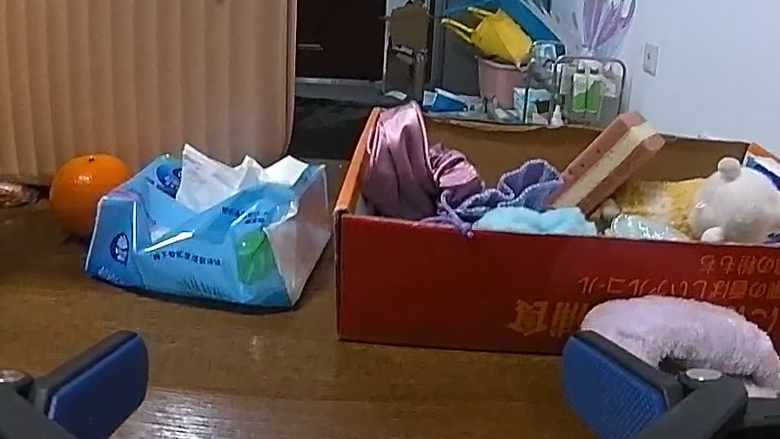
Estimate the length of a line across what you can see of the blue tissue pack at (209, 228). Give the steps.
Actual size ≈ 8.1 cm
Opposite edges: (201, 302), (218, 162)
Size in pixels = √((218 - 201)² + (302 - 162)²) = 141 px
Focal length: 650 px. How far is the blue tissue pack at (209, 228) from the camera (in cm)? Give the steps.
Distance = focal length × actual size / size in pixels = 650 × 8.1 / 141 = 37.3 cm
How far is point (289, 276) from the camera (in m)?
0.349
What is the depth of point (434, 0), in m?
2.982
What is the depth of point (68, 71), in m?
0.447
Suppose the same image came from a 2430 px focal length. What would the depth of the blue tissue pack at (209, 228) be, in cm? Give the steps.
Distance = focal length × actual size / size in pixels = 2430 × 8.1 / 141 = 139.6 cm
